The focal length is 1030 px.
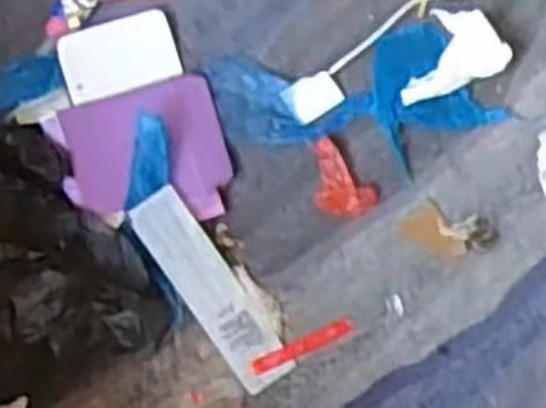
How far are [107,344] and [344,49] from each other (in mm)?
333

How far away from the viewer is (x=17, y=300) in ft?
2.92

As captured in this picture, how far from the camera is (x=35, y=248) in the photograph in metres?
0.90

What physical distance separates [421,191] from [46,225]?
0.33 meters

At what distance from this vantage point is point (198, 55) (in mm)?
944

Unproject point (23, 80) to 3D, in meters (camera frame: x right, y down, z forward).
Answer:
(-0.218, -0.108, 0.933)

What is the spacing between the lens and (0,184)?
901 millimetres

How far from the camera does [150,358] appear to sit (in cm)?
89.8

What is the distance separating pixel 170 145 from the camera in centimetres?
90.6

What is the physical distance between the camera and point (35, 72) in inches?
36.78

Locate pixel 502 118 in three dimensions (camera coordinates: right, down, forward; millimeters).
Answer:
(204, -76, 916)

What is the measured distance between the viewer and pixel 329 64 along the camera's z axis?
930 millimetres

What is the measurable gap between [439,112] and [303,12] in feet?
0.49

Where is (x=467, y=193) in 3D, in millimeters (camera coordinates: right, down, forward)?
(173, -9, 913)

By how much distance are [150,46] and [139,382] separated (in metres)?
0.30

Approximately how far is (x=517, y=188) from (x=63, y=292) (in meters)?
0.41

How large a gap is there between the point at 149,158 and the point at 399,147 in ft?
0.72

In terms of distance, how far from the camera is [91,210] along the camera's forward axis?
90.6 centimetres
